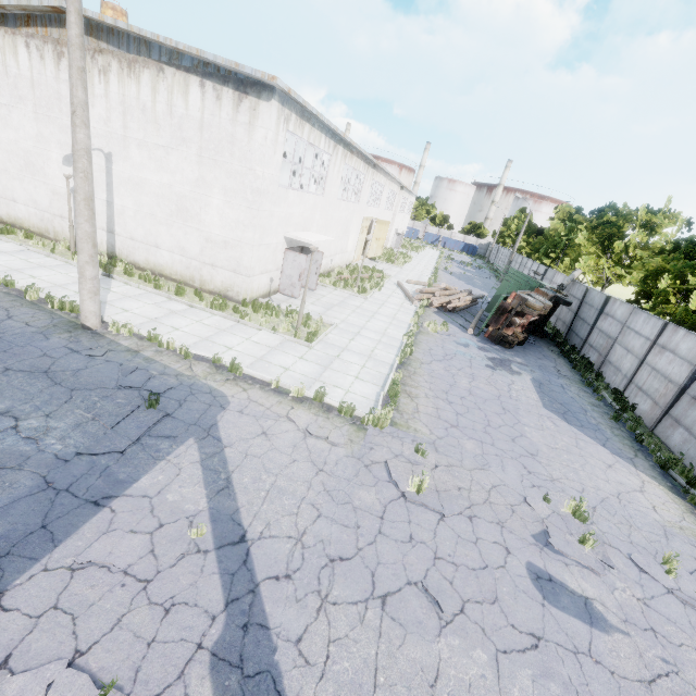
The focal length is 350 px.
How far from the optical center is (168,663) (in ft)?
13.0

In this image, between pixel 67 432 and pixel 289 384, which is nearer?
pixel 67 432

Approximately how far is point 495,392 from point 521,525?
6.48m

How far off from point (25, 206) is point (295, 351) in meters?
15.6

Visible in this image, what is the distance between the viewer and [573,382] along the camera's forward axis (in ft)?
53.1

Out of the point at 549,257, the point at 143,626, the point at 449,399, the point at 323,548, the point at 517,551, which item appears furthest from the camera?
the point at 549,257

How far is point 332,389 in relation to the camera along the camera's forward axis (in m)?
10.3

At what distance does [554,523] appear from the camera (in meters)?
7.48

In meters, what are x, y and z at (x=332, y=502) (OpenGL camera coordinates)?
(-0.30, -2.93, -6.57)

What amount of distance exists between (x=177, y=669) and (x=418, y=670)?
9.60ft

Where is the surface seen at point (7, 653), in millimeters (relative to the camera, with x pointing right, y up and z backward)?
(-3657, -3272, -3732)

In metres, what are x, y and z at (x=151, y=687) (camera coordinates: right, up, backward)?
(-2.12, -3.67, -3.76)

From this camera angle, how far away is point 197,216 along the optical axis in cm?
1416

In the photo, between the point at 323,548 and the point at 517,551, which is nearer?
the point at 323,548

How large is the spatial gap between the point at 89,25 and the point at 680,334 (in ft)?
82.2

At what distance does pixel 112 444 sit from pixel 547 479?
992cm

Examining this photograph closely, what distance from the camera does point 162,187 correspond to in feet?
46.5

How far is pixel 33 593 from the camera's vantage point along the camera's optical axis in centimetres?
425

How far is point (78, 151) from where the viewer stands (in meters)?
8.34

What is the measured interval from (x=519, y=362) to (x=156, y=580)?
54.3ft

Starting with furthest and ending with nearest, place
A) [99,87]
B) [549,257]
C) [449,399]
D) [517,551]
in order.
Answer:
[549,257]
[99,87]
[449,399]
[517,551]

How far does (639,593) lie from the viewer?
639 centimetres

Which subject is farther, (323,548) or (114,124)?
(114,124)
